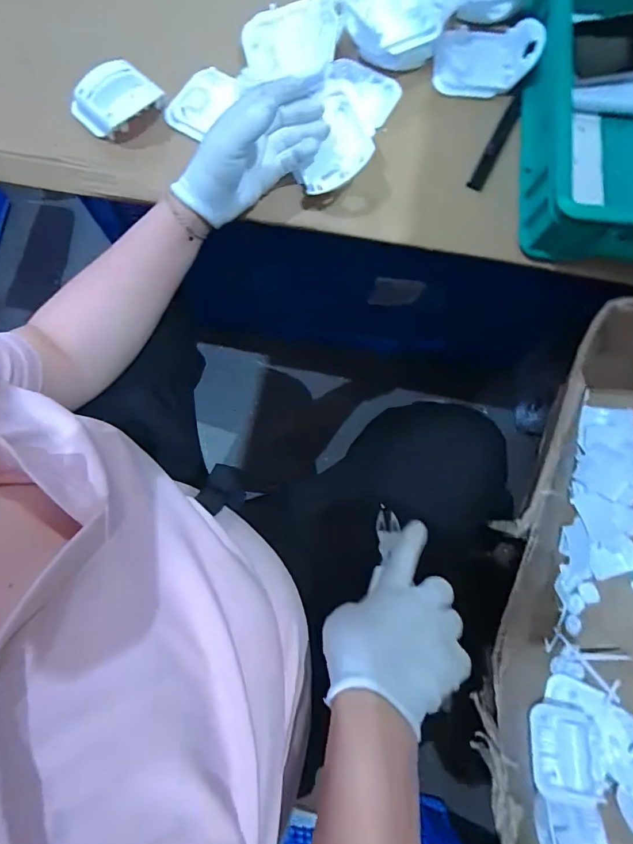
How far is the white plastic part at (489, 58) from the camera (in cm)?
48.8
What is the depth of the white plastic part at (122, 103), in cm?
47.1
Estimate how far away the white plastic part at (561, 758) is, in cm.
52.3
